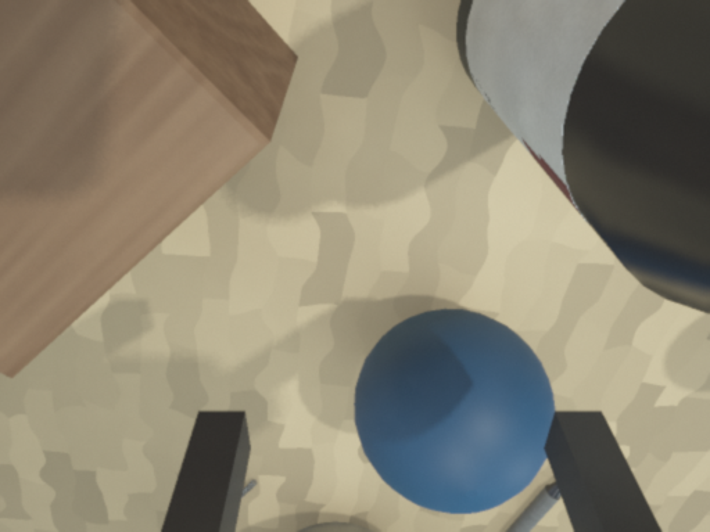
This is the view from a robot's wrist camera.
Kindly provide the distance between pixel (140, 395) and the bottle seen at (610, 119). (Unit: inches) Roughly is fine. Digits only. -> 8
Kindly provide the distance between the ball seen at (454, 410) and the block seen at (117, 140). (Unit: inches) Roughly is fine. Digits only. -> 4
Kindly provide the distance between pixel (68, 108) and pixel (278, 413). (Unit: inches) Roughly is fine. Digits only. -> 7
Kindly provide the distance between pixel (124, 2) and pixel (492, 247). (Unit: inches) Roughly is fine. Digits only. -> 6
